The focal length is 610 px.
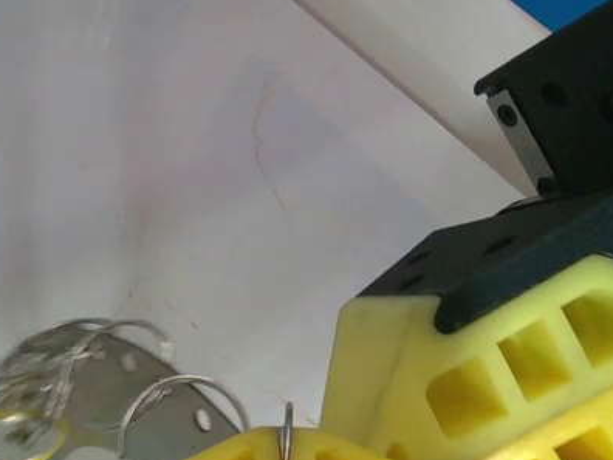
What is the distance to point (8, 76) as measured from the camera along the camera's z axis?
1.150 feet

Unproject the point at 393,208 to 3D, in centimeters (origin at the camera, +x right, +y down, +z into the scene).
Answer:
(6.8, -1.7, 48.0)

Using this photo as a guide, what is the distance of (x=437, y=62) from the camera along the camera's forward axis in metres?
0.710

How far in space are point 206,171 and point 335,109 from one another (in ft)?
0.646

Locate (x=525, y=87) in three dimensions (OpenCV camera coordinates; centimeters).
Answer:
(4.5, -3.0, 12.8)

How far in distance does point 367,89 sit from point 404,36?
139 mm

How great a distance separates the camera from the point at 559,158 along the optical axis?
0.427 feet

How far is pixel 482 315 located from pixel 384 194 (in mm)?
401

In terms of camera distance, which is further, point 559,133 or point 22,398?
point 22,398

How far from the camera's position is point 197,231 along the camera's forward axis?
1.128 ft

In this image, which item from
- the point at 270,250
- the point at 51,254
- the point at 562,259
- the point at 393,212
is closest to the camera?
the point at 562,259

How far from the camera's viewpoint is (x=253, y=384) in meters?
0.290

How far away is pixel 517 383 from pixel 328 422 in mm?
32

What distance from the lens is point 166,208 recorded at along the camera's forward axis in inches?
13.54

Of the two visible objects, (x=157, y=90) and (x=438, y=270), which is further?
(x=157, y=90)

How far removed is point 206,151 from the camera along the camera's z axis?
403 millimetres

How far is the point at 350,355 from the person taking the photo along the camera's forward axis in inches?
4.21

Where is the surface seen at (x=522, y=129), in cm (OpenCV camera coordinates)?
(4.8, -2.2, 13.7)

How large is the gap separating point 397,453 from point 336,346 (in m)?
0.026

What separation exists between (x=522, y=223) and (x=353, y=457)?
4.9 centimetres

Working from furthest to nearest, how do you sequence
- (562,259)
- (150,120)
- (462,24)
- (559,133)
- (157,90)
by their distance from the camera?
1. (462,24)
2. (157,90)
3. (150,120)
4. (559,133)
5. (562,259)

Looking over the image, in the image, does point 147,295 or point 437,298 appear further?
point 147,295

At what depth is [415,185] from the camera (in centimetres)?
52.7
